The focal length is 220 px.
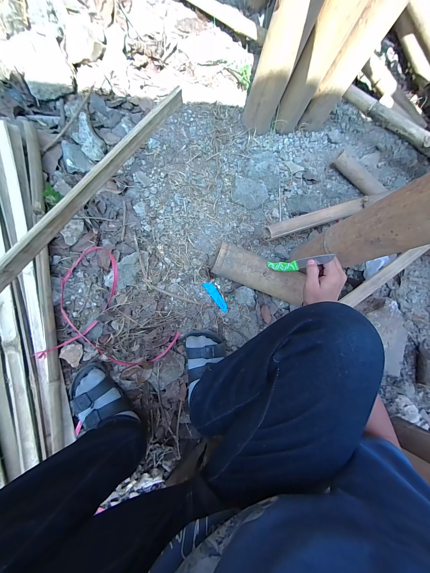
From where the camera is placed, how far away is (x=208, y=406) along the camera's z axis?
0.447 metres

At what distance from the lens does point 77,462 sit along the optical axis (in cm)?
34.9

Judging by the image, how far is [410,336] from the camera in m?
0.694

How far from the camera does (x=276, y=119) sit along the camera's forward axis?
62.3 cm

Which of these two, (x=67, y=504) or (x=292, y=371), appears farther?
(x=67, y=504)

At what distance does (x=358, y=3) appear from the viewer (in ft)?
1.318

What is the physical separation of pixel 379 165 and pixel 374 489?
0.893 m

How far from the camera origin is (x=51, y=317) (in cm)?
51.6

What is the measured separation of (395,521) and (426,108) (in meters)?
1.208

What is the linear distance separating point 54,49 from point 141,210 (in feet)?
1.593

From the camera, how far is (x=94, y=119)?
0.625 metres

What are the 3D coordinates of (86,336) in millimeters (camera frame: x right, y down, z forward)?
(-323, 126, 543)

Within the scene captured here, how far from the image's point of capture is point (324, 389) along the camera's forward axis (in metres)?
0.246

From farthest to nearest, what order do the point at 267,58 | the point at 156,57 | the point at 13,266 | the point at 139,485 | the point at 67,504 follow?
the point at 156,57 → the point at 139,485 → the point at 267,58 → the point at 67,504 → the point at 13,266

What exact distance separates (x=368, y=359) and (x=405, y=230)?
231mm

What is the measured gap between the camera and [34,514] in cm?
26.5

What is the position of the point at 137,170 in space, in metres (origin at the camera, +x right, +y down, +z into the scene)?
(-0.231, -0.344, 0.638)

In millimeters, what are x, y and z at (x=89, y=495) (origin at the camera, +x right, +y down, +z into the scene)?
(-199, 332, 342)

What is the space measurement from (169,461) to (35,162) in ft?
2.759

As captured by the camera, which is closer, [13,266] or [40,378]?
[13,266]

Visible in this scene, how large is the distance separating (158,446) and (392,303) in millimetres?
702

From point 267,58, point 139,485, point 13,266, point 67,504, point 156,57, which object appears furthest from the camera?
point 156,57

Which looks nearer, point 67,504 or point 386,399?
point 67,504
